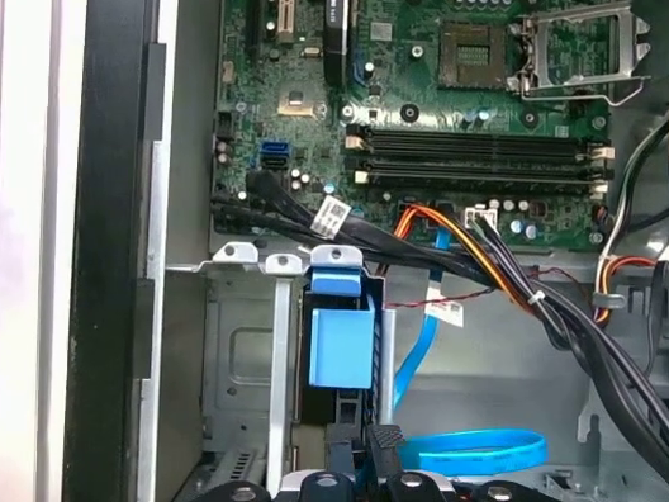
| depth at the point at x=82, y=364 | 15.2 centimetres |
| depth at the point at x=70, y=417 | 15.1 centimetres |
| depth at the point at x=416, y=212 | 28.0 centimetres |
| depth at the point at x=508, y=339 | 32.8 centimetres |
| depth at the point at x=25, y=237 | 32.9 centimetres |
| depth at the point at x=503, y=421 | 32.6 centimetres |
